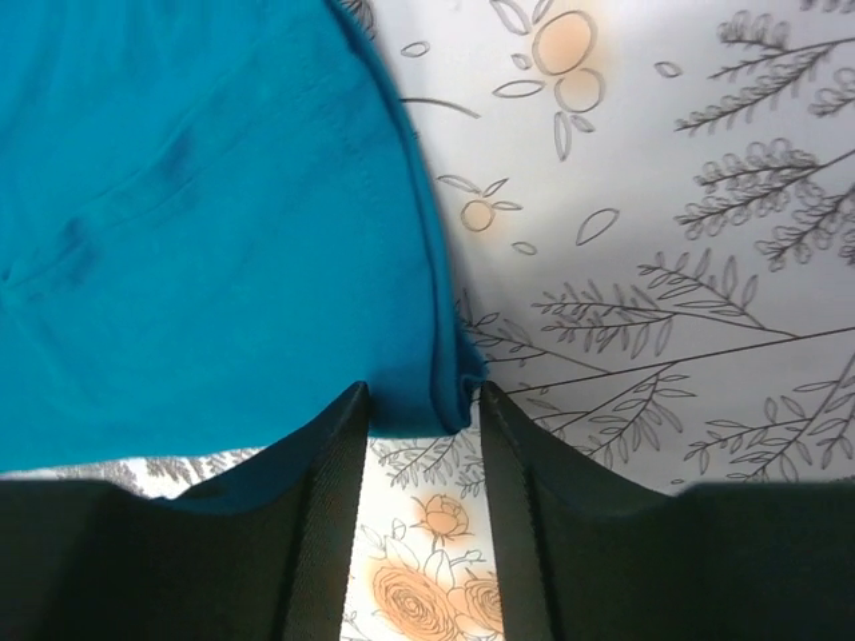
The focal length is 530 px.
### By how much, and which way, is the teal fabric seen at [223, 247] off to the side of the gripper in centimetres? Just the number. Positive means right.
-6.6

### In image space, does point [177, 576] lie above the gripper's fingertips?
no

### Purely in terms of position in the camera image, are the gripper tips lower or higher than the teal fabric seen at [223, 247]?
lower

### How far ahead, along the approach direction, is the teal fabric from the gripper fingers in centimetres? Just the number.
4.9

